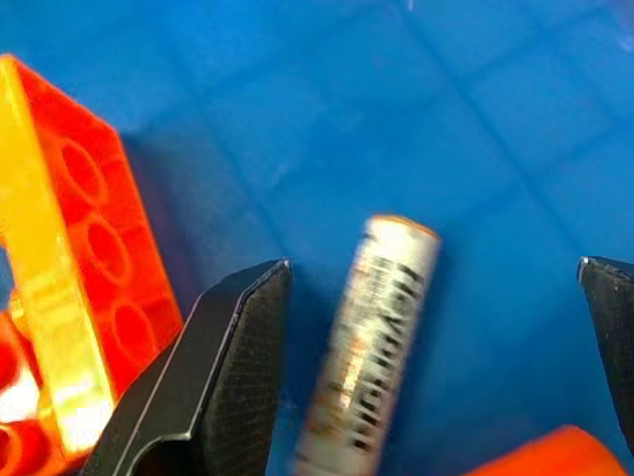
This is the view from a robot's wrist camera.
I need the actual distance from pixel (232,240) to pixel (329,238), not the on-screen one. Answer in cm. Return JSON.
Answer: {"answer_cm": 2}
Tell me the distance from the viewpoint to pixel (508,19). Answer in cm. Return JSON.
Answer: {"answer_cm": 13}
From this vantage point, how far off is pixel (622,114) (cm)? Return JSON.
Answer: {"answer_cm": 12}
I'd like the distance from the camera to pixel (126,176). Answer in cm. Return JSON.
Answer: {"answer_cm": 11}
What's the distance from my viewpoint to pixel (587,198) (cm)? Return JSON.
Answer: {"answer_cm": 11}
